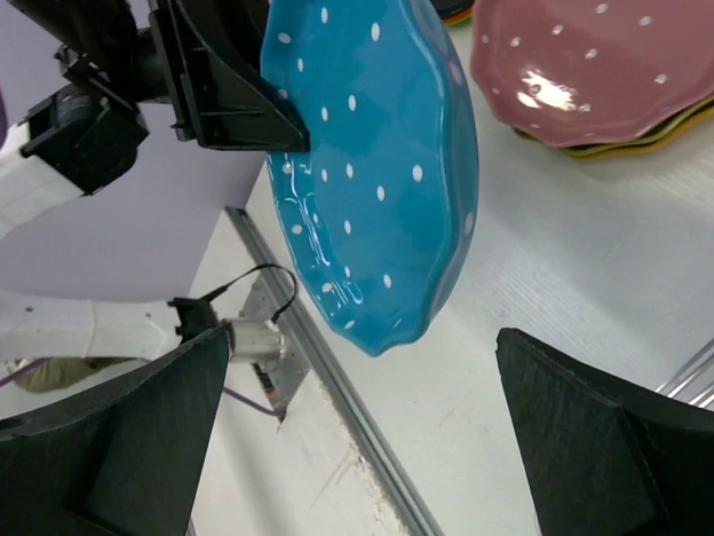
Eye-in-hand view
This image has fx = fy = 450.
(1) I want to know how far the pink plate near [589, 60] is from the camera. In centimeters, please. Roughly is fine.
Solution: around 32 cm
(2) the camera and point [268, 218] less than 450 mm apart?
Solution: no
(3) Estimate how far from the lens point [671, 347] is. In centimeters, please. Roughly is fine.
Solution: around 31 cm
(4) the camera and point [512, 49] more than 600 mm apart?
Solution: no
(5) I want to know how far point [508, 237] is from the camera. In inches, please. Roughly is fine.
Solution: around 16 in
